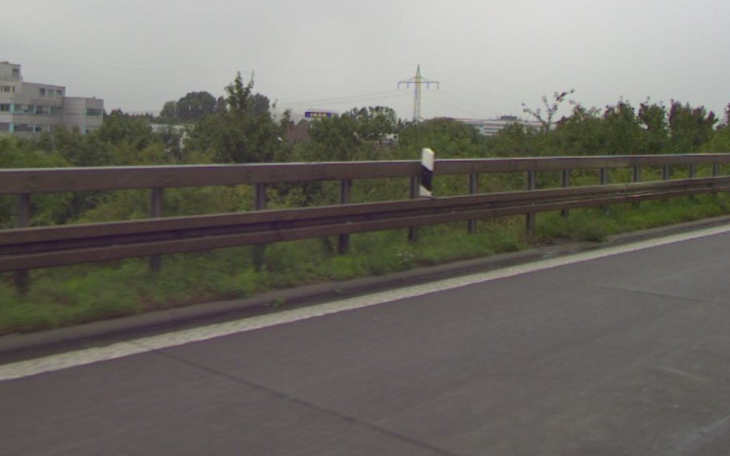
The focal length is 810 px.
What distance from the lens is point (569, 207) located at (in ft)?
44.0

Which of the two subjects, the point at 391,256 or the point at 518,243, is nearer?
the point at 391,256

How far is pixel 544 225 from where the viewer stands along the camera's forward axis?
12.8m

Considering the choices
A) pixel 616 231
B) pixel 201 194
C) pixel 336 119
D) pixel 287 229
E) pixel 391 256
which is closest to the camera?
pixel 287 229

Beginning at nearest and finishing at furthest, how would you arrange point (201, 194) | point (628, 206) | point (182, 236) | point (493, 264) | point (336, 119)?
point (182, 236), point (493, 264), point (201, 194), point (628, 206), point (336, 119)

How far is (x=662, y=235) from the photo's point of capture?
12966mm

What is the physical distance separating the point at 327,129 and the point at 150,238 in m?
35.4

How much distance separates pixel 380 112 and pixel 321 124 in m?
3.55

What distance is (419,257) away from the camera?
9.28 meters

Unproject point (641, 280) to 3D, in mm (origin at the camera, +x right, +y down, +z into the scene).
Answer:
(2740, 471, 9040)

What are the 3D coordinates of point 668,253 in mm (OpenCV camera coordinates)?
(3686, 254, 11077)

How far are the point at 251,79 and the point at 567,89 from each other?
15.1 metres

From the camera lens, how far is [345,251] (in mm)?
9241

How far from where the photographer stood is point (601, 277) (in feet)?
30.2

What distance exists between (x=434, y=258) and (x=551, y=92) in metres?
22.8

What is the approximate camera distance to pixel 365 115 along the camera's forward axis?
149ft

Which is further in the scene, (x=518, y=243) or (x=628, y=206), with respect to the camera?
(x=628, y=206)

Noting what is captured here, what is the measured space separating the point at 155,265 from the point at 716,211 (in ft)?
34.6

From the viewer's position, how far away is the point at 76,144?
2844cm

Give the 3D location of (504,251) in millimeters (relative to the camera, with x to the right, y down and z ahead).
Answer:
(1626, 252, 10323)

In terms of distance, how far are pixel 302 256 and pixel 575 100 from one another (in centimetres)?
2237

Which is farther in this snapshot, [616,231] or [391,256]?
[616,231]

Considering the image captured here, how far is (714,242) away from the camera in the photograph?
12.3 metres
